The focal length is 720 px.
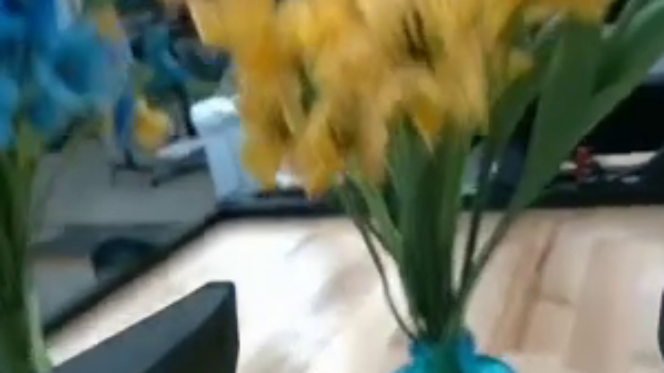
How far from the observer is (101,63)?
0.298 meters

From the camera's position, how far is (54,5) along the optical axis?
0.980ft

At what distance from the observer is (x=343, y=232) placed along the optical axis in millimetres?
780

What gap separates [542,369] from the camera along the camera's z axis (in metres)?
0.462

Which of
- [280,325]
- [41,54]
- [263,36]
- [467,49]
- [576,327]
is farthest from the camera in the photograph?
[280,325]

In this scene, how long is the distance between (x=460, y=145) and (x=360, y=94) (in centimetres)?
5.5

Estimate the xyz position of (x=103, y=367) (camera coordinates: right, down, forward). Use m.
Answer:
(-0.024, 0.019, 0.078)

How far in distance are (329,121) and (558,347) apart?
35.1cm

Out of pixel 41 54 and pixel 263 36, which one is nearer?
pixel 263 36

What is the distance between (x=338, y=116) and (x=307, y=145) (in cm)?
1.6

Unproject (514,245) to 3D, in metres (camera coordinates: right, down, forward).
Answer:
(0.172, 0.055, 0.665)

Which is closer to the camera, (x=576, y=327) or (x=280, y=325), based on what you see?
(x=576, y=327)

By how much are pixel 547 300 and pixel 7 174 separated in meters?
0.390

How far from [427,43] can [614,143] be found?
35.83 inches

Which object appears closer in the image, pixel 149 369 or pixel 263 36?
pixel 149 369

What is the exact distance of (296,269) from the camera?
2.300ft

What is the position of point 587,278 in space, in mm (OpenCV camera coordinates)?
(210, 76, 574)

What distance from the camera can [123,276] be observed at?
29.40 inches

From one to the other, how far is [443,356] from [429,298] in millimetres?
32

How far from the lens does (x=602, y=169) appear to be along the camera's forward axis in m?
0.738

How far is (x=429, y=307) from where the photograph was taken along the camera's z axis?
27.5cm

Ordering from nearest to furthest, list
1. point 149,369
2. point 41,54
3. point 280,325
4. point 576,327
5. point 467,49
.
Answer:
point 149,369, point 467,49, point 41,54, point 576,327, point 280,325

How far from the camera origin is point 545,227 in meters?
0.694
